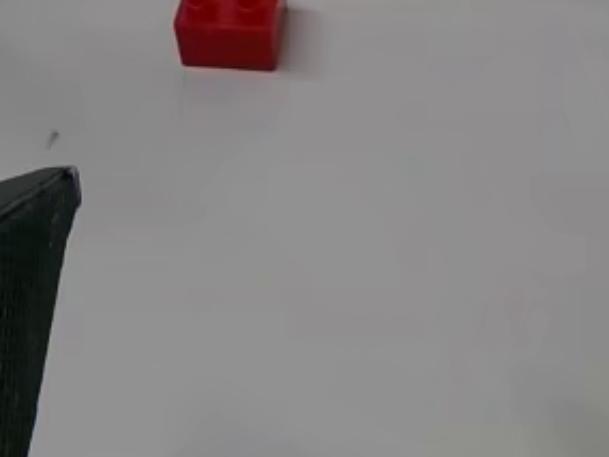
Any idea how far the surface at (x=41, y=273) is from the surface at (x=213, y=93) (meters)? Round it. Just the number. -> 0.19
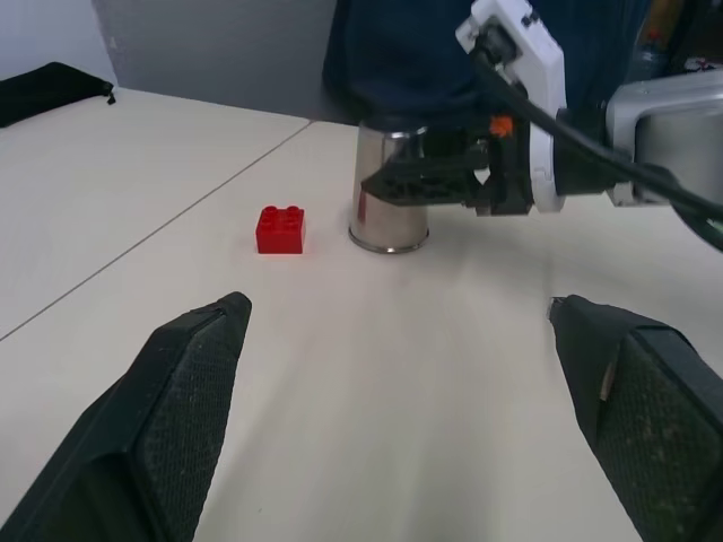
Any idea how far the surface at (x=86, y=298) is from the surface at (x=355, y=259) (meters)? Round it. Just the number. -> 0.18
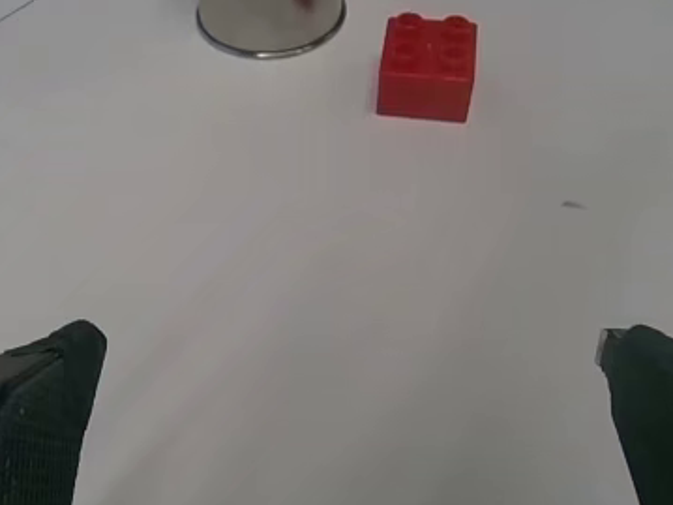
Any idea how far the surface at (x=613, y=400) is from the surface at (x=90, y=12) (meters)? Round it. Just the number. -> 0.28
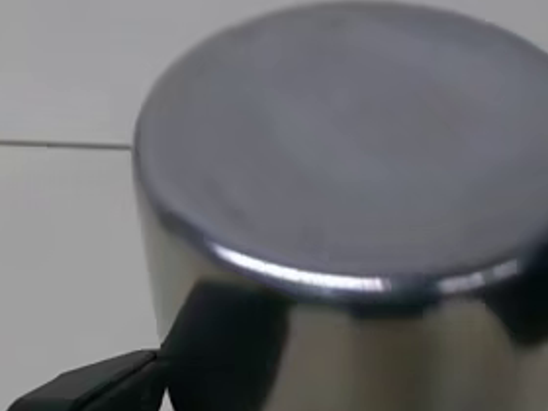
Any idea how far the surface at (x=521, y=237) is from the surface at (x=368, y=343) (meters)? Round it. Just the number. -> 0.02
